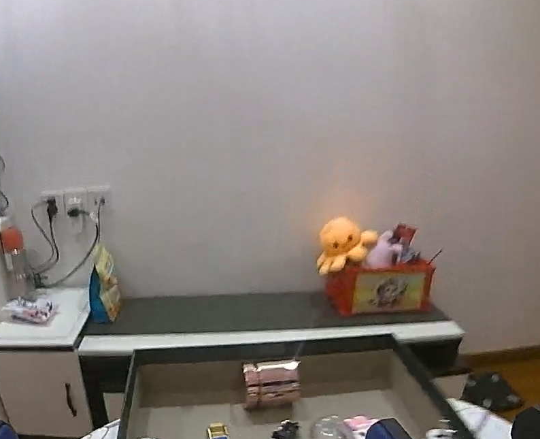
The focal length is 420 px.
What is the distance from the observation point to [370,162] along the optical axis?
4.507 feet

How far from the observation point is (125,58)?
118.1cm

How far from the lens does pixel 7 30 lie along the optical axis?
3.553 ft

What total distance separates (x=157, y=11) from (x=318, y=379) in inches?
46.59

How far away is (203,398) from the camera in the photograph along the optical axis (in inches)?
14.64

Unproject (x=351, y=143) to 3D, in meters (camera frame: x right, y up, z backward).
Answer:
(0.272, 0.254, -1.350)

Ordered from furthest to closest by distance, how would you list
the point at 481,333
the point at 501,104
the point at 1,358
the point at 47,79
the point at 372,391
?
the point at 481,333 → the point at 501,104 → the point at 47,79 → the point at 1,358 → the point at 372,391

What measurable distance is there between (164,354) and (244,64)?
106.7cm

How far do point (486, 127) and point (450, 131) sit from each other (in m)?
0.177

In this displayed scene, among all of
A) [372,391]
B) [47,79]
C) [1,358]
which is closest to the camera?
[372,391]

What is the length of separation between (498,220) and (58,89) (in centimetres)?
163.5

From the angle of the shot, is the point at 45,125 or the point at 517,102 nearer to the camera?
the point at 45,125

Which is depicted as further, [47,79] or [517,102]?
[517,102]

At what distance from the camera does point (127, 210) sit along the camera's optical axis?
4.183 feet

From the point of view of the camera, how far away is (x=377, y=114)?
1.345 m

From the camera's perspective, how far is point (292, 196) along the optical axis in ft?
4.444

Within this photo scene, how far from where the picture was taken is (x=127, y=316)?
3.892ft

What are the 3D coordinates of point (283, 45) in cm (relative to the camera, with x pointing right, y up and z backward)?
(6.1, 55.1, -125.5)

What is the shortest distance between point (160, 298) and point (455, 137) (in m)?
1.186

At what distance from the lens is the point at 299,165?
52.66 inches

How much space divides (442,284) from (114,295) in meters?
1.190

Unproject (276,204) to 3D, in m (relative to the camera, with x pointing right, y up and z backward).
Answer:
(0.021, 0.048, -1.351)

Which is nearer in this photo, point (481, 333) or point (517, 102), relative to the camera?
point (517, 102)
